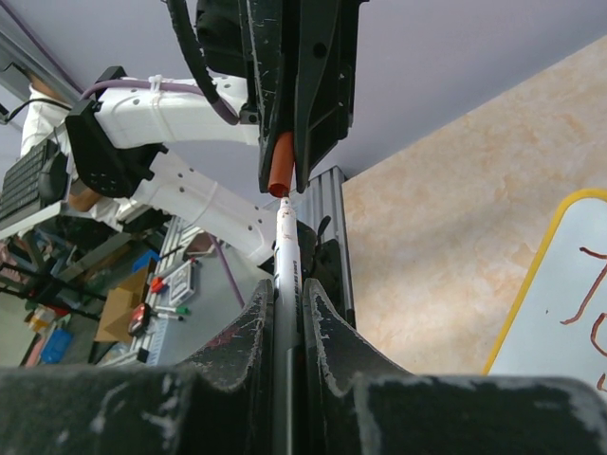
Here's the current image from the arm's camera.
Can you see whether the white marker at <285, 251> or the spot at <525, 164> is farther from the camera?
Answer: My answer is the spot at <525, 164>.
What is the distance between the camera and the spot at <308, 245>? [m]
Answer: I'd estimate 0.594 m.
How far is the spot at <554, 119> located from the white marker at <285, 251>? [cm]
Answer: About 60.2 cm, straight-line.
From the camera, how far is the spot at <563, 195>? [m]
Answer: 0.514 m from the camera.
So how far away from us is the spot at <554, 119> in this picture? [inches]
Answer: The spot at <554, 119> sits about 23.4 in away.
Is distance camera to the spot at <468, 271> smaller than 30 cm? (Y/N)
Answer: N
